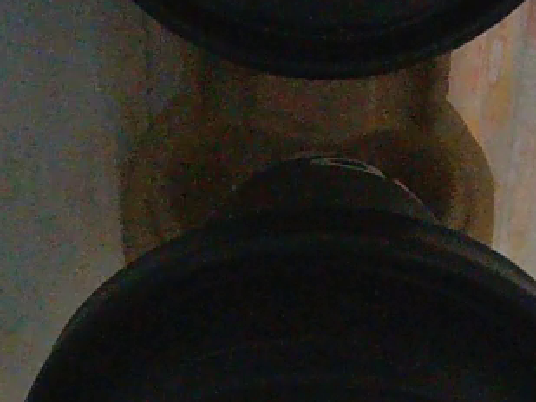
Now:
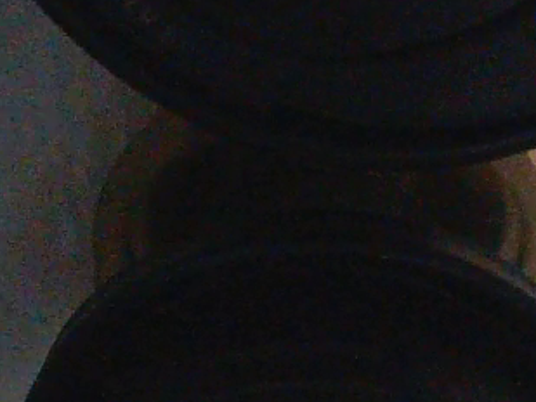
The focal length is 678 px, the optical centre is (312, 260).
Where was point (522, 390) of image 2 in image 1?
on the gripper
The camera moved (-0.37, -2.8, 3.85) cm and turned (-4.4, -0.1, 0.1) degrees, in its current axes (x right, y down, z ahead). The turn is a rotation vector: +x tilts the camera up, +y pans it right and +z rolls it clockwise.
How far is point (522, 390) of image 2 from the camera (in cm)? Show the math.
Match in image 1: it moves with the camera, so can't triangulate
Estimated depth ≈ 7.8 cm
